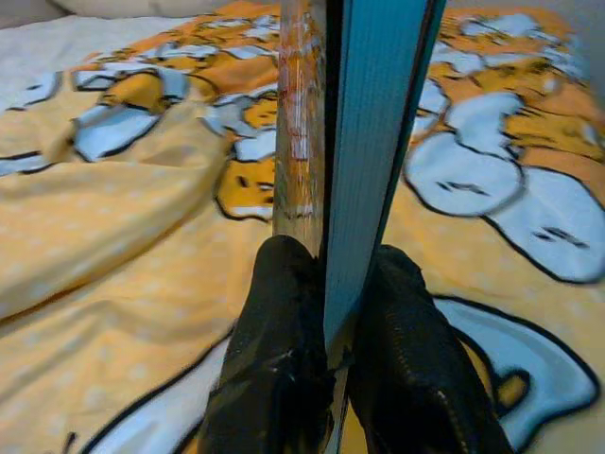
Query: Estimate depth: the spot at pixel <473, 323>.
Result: 22.0 cm.
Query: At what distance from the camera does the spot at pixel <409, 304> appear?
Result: 6.7 cm.
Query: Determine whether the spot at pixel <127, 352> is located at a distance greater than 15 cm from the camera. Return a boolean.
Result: True
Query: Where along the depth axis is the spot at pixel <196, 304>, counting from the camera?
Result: 25.1 cm.
